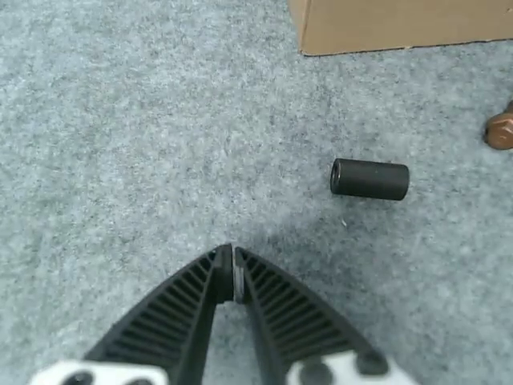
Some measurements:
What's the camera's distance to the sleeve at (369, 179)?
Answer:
Estimated at 0.172 metres.
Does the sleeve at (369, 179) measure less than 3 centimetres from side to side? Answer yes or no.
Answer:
Yes.
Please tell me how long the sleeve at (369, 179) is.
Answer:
It's 0.036 metres long.
